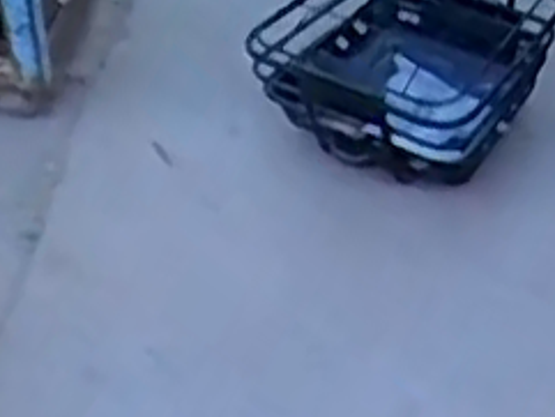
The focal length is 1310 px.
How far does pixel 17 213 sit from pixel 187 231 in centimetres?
20.5

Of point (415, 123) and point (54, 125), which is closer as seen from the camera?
point (415, 123)

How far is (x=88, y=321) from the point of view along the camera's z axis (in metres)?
1.403

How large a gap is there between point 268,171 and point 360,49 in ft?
0.630

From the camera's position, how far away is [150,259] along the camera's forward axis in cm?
144.2

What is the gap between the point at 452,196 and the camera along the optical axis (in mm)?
1440

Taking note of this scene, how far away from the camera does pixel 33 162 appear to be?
1544mm

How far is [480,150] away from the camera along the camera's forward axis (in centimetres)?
142.1

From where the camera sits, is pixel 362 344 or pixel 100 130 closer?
pixel 362 344

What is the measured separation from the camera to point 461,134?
1.391 m

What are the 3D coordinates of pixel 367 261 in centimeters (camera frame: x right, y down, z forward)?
(9.7, 5.7, 141.1)

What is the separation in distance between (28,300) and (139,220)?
5.95 inches

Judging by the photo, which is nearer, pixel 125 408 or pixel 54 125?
pixel 125 408

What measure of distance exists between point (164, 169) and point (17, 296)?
220 mm

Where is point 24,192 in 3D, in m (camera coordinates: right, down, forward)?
(-0.290, -0.018, 1.523)

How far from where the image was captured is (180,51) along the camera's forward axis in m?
1.671

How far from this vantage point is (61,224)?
1.491m

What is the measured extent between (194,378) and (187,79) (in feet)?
1.436

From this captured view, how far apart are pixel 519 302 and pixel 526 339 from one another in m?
0.044

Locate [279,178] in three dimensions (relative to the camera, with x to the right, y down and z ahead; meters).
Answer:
(0.003, -0.033, 1.471)

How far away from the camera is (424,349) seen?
1.355 metres
